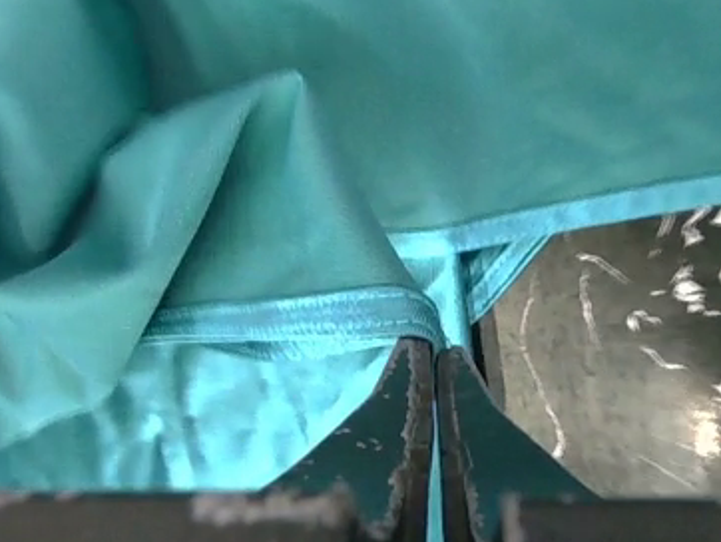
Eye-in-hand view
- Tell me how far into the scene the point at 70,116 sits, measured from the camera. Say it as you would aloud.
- two hundred thirty-four millimetres
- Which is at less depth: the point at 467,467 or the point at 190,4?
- the point at 467,467
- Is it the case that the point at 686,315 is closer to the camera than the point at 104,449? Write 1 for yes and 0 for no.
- 1
